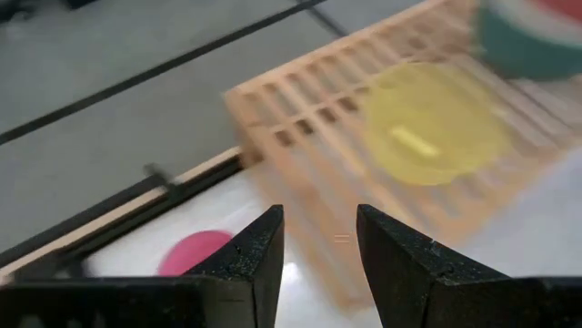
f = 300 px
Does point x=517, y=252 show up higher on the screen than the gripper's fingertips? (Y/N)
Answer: N
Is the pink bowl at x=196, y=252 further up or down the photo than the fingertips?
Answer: down
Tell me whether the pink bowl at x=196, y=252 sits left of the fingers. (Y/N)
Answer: Y
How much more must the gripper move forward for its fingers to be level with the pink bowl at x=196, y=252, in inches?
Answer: 8.4
